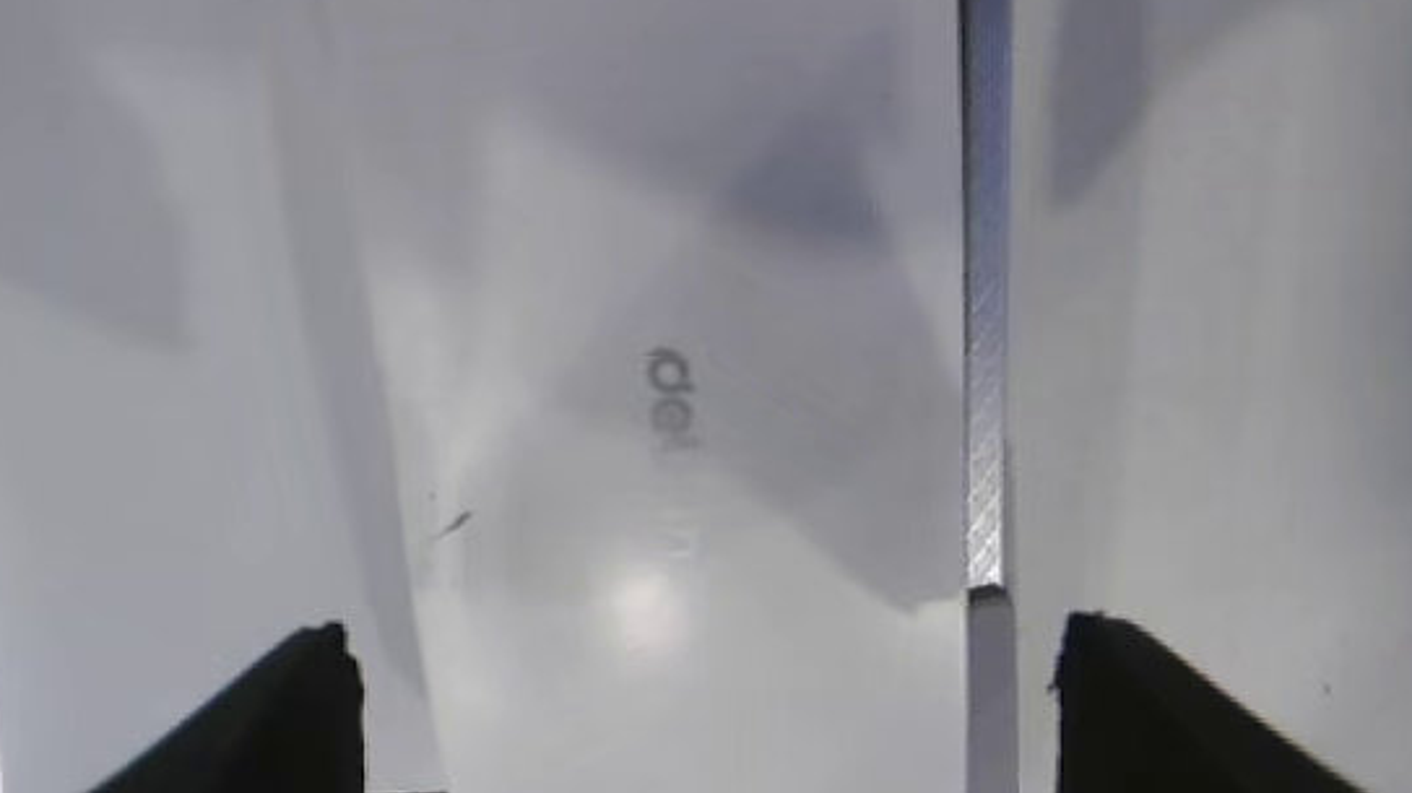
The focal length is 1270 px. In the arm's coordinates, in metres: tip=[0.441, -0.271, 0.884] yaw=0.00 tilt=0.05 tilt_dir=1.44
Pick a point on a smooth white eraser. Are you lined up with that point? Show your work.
Smooth white eraser: pixel (672, 378)
Going straight down, the gripper lands at: (697, 570)
Offset right in the picture ≈ -0.002 m
Offset up in the picture ≈ 0.023 m
Picture right, in the arm's axes = (cos(yaw), sin(yaw)) = (cos(0.00), sin(0.00)) = (1.000, 0.000)
Picture up, in the arm's axes = (-sin(yaw), cos(yaw)) = (0.000, 1.000)
Move = offset right × picture right + offset up × picture up = -0.002 × (1.000, 0.000) + 0.023 × (0.000, 1.000) = (-0.002, 0.023) m
Target = tip + move = (0.441, -0.271) + (-0.002, 0.023) = (0.439, -0.248) m
Length of the move = √((-0.002)² + 0.023²) = 0.023 m
Lined up (within 0.02 m)? 0.023 ≥ 0.02, so no
